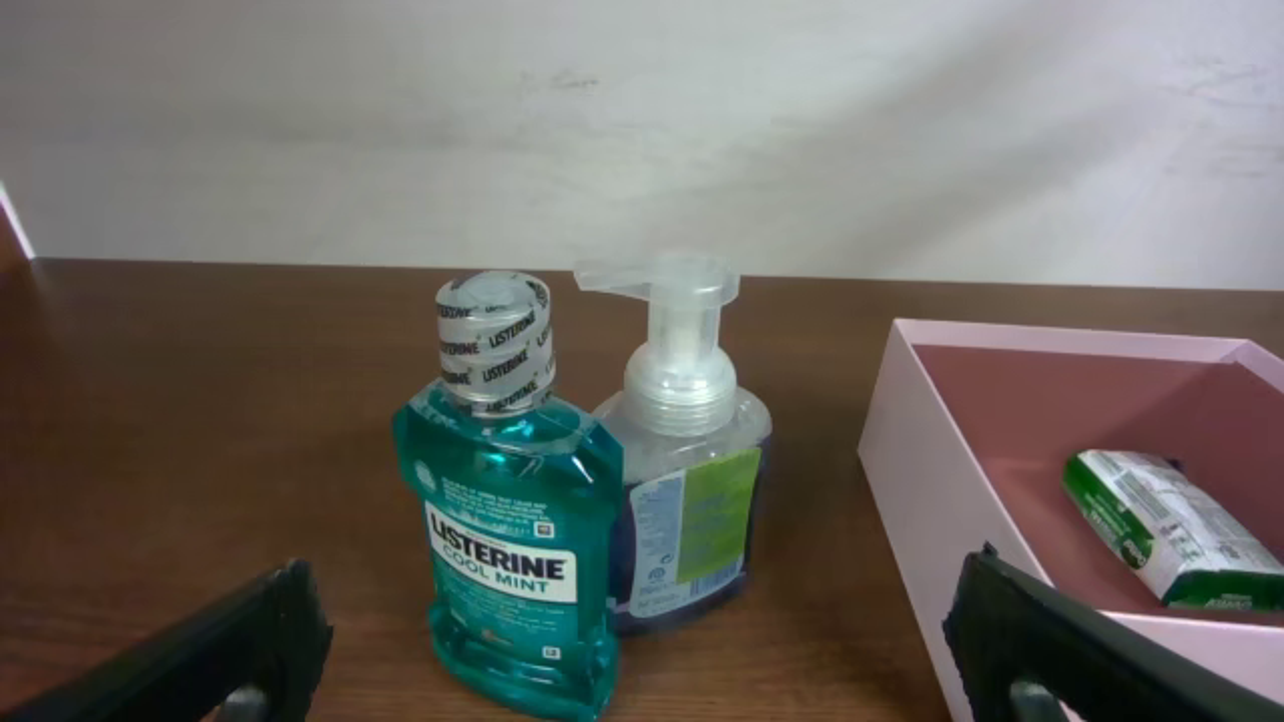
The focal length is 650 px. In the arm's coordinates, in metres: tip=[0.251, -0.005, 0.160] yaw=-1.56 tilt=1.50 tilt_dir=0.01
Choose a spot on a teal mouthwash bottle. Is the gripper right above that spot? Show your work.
Teal mouthwash bottle: pixel (510, 460)
Where the gripper would land: below the image
Error right in the image: about -0.035 m
Error up in the image: about 0.081 m
Image right, in the arm's axes = (cos(yaw), sin(yaw)) = (cos(-1.56), sin(-1.56)) = (0.011, -1.000)
Image up, in the arm's axes = (-sin(yaw), cos(yaw)) = (1.000, 0.011)
Move = error right * image right + error up * image up = -0.035 * (0.011, -1.000) + 0.081 * (1.000, 0.011) = (0.081, 0.036) m
Goal = tip + move = (0.251, -0.005) + (0.081, 0.036) = (0.332, 0.031) m
Length of the move = sqrt(0.081^2 + 0.036^2) = 0.089 m
Lined up (within 0.02 m)? 0.089 >= 0.02, so no
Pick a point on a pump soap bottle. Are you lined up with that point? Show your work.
Pump soap bottle: pixel (689, 422)
Where the gripper would land: below the image
Error right in the image: about 0.019 m
Error up in the image: about 0.124 m
Image right, in the arm's axes = (cos(yaw), sin(yaw)) = (cos(-1.56), sin(-1.56)) = (0.011, -1.000)
Image up, in the arm's axes = (-sin(yaw), cos(yaw)) = (1.000, 0.011)
Move = error right * image right + error up * image up = 0.019 * (0.011, -1.000) + 0.124 * (1.000, 0.011) = (0.124, -0.018) m
Goal = tip + move = (0.251, -0.005) + (0.124, -0.018) = (0.375, -0.023) m
Length of the move = sqrt(0.124^2 + (-0.018)^2) = 0.125 m
Lined up (within 0.02 m)? 0.125 >= 0.02, so no
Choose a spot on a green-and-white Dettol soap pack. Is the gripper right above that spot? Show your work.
Green-and-white Dettol soap pack: pixel (1192, 552)
Where the gripper would land: below the image
Error right in the image: about 0.258 m
Error up in the image: about 0.145 m
Image right, in the arm's axes = (cos(yaw), sin(yaw)) = (cos(-1.56), sin(-1.56)) = (0.011, -1.000)
Image up, in the arm's axes = (-sin(yaw), cos(yaw)) = (1.000, 0.011)
Move = error right * image right + error up * image up = 0.258 * (0.011, -1.000) + 0.145 * (1.000, 0.011) = (0.148, -0.256) m
Goal = tip + move = (0.251, -0.005) + (0.148, -0.256) = (0.399, -0.261) m
Length of the move = sqrt(0.148^2 + (-0.256)^2) = 0.296 m
Lined up (within 0.02 m)? 0.296 >= 0.02, so no
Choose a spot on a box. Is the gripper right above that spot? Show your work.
Box: pixel (1000, 398)
Where the gripper would land: below the image
Error right in the image: about 0.208 m
Error up in the image: about 0.242 m
Image right, in the arm's axes = (cos(yaw), sin(yaw)) = (cos(-1.56), sin(-1.56)) = (0.011, -1.000)
Image up, in the arm's axes = (-sin(yaw), cos(yaw)) = (1.000, 0.011)
Move = error right * image right + error up * image up = 0.208 * (0.011, -1.000) + 0.242 * (1.000, 0.011) = (0.244, -0.205) m
Goal = tip + move = (0.251, -0.005) + (0.244, -0.205) = (0.495, -0.210) m
Length of the move = sqrt(0.244^2 + (-0.205)^2) = 0.319 m
Lined up (within 0.02 m)? 0.319 >= 0.02, so no
